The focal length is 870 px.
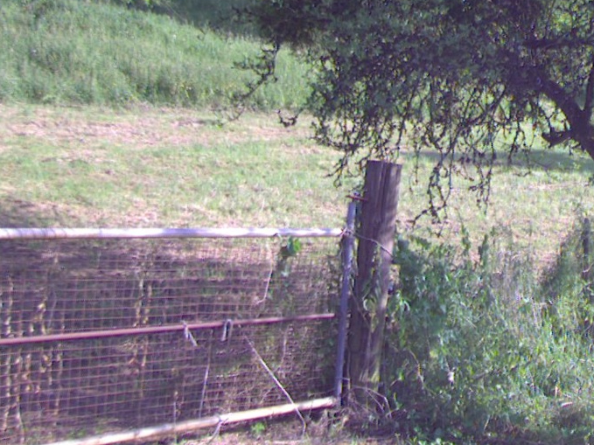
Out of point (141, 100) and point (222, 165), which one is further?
point (141, 100)

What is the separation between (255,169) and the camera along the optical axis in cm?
1843

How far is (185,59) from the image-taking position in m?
28.9

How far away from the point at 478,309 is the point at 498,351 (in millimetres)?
415

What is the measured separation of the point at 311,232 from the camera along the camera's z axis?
546 centimetres

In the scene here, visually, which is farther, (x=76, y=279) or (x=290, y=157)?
(x=290, y=157)

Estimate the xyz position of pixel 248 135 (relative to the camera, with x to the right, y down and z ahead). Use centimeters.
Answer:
(-119, -215, 2280)

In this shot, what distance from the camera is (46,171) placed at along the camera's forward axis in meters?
15.4

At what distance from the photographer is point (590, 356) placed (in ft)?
19.9

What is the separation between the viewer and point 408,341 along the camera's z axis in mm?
6078

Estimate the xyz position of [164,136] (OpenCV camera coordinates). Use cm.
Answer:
(-301, -194, 2119)

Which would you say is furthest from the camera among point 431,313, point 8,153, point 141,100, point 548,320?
point 141,100

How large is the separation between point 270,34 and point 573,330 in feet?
18.1

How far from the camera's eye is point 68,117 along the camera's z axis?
852 inches

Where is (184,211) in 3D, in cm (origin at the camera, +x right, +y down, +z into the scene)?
(-171, -17, 1403)

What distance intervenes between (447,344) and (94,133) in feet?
52.6

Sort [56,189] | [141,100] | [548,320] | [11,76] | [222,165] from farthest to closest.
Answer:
1. [141,100]
2. [11,76]
3. [222,165]
4. [56,189]
5. [548,320]

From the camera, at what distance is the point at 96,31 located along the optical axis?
28652mm

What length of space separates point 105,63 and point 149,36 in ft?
12.1

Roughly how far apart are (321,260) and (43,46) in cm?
2239

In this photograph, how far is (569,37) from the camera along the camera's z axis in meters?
7.87

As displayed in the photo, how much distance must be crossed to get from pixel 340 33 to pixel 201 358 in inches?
150

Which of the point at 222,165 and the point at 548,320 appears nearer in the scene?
the point at 548,320
